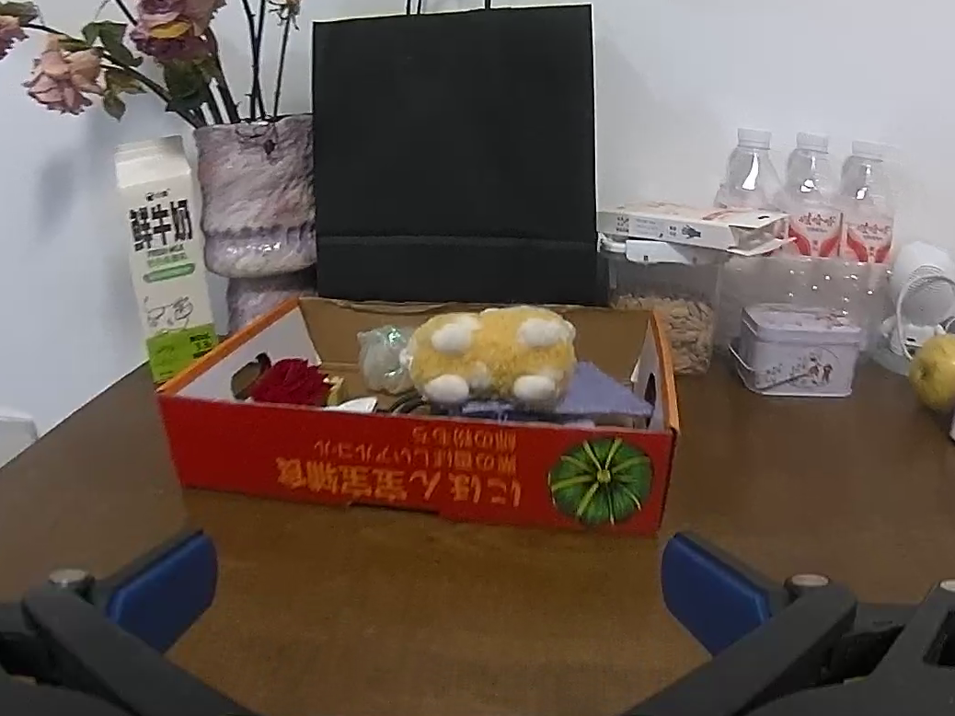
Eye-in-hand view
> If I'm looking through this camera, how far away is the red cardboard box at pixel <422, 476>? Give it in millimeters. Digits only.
398
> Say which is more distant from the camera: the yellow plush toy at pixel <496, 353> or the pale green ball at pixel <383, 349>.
pale green ball
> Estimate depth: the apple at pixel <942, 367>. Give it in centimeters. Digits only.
47.0
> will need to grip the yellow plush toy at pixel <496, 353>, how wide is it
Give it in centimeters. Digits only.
5.4
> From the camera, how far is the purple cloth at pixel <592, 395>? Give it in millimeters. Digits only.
458
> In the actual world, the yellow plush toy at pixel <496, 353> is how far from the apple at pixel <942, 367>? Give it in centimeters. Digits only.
40.2
